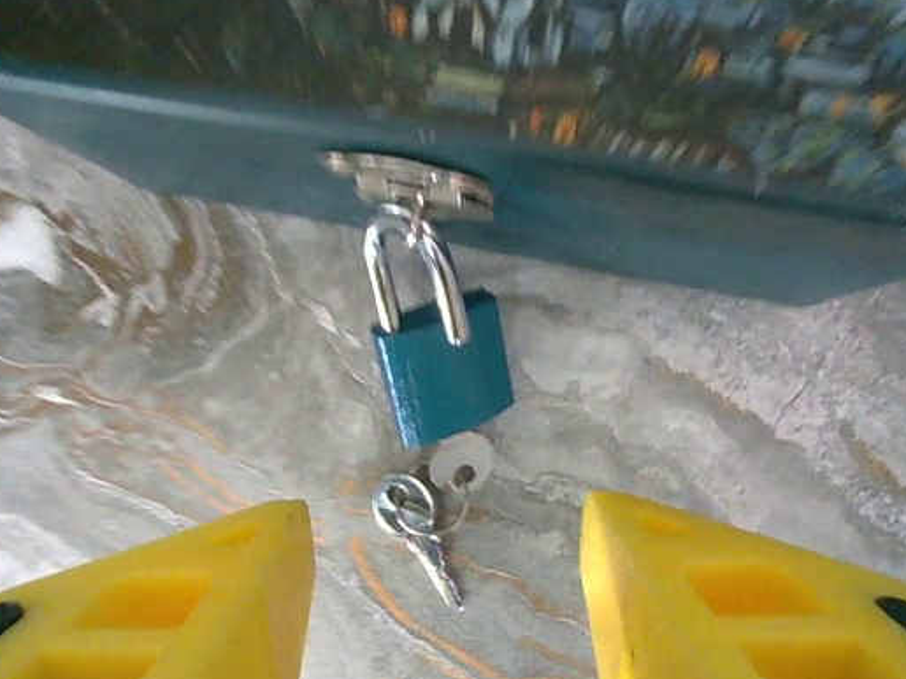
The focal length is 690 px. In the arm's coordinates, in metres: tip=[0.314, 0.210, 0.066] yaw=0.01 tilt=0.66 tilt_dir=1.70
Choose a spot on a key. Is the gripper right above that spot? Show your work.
Key: at (404, 506)
Spot straight below the gripper: (472, 488)
Offset right in the picture ≈ -0.014 m
Offset up in the picture ≈ -0.004 m
Picture right, in the arm's axes = (cos(yaw), sin(yaw)) = (cos(0.01), sin(0.01)) = (1.000, 0.010)
Picture up, in the arm's axes = (-sin(yaw), cos(yaw)) = (-0.010, 1.000)
Move = offset right × picture right + offset up × picture up = -0.014 × (1.000, 0.010) + (-0.004) × (-0.010, 1.000) = (-0.014, -0.004) m
New position = tip + move = (0.314, 0.210) + (-0.014, -0.004) = (0.300, 0.206) m
Length of the move = √((-0.014)² + (-0.004)²) = 0.015 m
Lined up (within 0.02 m)? 0.015 < 0.02, so yes
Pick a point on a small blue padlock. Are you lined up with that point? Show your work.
Small blue padlock: at (439, 376)
Spot straight below the gripper: (472, 488)
Offset right in the picture ≈ -0.004 m
Offset up in the picture ≈ 0.022 m
Picture right, in the arm's axes = (cos(yaw), sin(yaw)) = (cos(0.01), sin(0.01)) = (1.000, 0.010)
Picture up, in the arm's axes = (-sin(yaw), cos(yaw)) = (-0.010, 1.000)
Move = offset right × picture right + offset up × picture up = -0.004 × (1.000, 0.010) + 0.022 × (-0.010, 1.000) = (-0.004, 0.022) m
New position = tip + move = (0.314, 0.210) + (-0.004, 0.022) = (0.310, 0.232) m
Length of the move = √((-0.004)² + 0.022²) = 0.022 m
Lined up (within 0.02 m)? 0.022 ≥ 0.02, so no
